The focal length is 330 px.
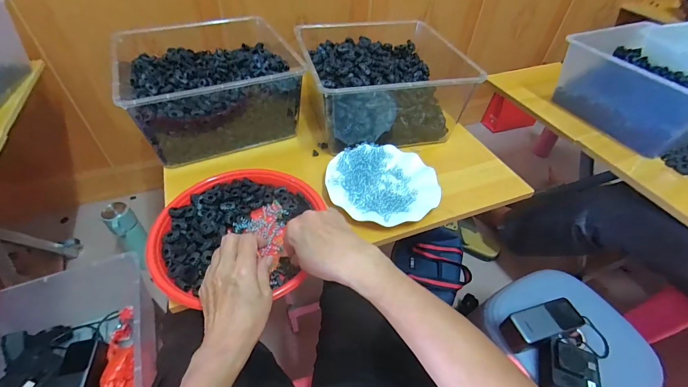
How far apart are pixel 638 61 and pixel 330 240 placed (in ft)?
3.069

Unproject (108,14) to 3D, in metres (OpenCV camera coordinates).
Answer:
(-0.636, -0.485, 0.883)

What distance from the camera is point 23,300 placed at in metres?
0.620

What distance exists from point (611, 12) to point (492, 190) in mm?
1477

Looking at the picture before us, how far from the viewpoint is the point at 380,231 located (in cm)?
49.2

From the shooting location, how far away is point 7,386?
535 millimetres

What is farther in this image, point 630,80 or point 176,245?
point 630,80

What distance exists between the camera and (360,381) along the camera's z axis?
1.556 ft

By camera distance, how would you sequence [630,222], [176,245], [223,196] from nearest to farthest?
1. [176,245]
2. [223,196]
3. [630,222]

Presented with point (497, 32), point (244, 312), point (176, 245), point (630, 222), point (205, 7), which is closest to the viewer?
point (244, 312)

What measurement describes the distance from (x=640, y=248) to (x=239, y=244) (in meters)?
0.777

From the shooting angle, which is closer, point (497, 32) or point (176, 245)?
point (176, 245)

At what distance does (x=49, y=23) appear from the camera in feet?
2.726

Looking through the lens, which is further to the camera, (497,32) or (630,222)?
(497,32)

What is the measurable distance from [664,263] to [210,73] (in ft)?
3.072

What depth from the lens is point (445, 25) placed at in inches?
46.69

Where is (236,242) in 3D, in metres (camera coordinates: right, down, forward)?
(-0.124, 0.057, 0.377)

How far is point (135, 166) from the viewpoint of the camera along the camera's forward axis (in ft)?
4.063

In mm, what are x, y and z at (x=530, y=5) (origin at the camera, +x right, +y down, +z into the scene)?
(769, -774, 1344)

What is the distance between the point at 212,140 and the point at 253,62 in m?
0.173

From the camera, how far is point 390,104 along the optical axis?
616 millimetres

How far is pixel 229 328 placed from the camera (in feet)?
1.071

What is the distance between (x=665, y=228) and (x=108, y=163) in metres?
1.549
